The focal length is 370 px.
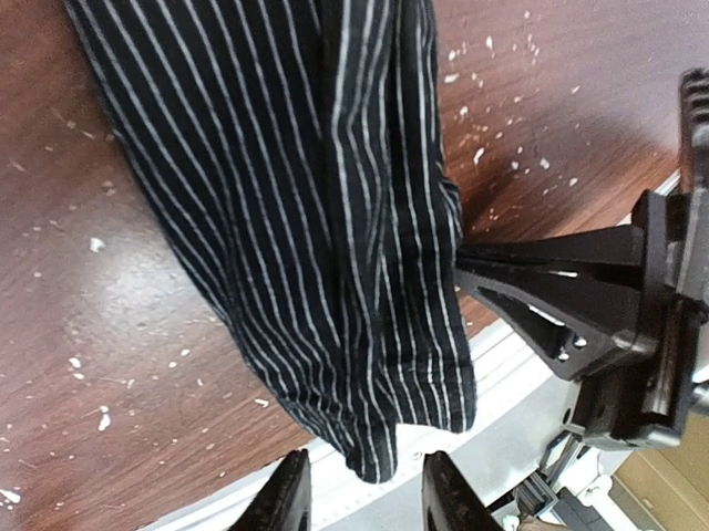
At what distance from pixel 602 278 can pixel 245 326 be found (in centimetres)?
12.7

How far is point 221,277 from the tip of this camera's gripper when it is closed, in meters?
0.072

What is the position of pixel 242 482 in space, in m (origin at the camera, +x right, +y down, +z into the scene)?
(-0.074, 0.124, 0.192)

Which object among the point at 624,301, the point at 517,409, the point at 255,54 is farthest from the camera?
the point at 517,409

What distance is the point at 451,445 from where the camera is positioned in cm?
28.7

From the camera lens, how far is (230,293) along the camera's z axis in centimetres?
11.3

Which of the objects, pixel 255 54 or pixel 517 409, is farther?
pixel 517 409

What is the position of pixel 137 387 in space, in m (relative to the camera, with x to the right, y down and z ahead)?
(-0.091, 0.044, 0.126)

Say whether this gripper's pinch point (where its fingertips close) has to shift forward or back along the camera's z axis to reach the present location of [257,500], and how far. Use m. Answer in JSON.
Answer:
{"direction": "back", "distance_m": 0.026}

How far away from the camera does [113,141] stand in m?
0.081

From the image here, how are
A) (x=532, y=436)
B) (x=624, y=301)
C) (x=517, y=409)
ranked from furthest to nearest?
1. (x=532, y=436)
2. (x=517, y=409)
3. (x=624, y=301)

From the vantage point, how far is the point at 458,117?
0.127 meters

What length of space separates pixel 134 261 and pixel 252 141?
0.054m

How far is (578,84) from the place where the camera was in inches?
5.68

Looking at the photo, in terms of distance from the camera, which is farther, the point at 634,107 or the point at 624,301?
the point at 634,107

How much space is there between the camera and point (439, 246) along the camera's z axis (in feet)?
0.416

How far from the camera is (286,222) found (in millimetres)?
102

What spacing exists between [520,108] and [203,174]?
12.6 centimetres

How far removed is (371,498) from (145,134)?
1.016 ft

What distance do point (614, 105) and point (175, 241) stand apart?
0.225 meters

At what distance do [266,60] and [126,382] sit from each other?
0.125 meters

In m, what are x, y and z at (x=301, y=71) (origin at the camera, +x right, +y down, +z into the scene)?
(-0.016, -0.051, 0.082)

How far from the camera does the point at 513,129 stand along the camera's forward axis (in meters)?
0.142

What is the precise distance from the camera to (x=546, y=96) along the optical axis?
0.140 m

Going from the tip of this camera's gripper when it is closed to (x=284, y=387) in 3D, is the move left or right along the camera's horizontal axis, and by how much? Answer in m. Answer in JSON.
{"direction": "left", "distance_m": 0.031}

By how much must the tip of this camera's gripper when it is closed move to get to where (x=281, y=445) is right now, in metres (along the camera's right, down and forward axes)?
(-0.047, 0.040, 0.094)

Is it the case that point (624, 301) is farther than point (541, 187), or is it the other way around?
point (541, 187)
